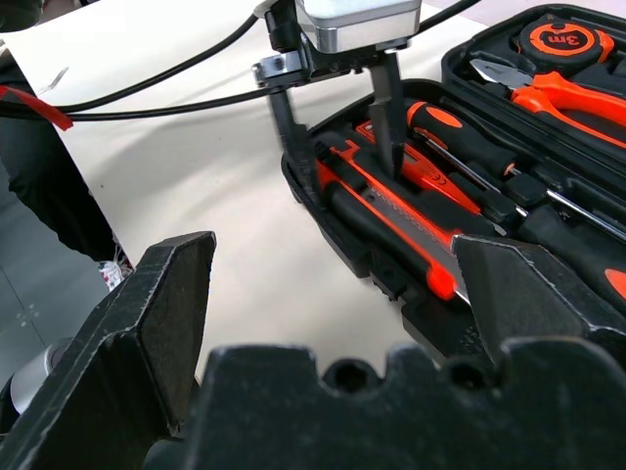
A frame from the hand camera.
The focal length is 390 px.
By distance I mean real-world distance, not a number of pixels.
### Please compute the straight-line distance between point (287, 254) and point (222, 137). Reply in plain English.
Just about 12.9 cm.

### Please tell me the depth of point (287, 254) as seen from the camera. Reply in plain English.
Approximately 24.3 cm.

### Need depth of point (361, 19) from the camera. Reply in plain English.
The camera is 14.9 cm from point (361, 19).

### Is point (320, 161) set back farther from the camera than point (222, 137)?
no

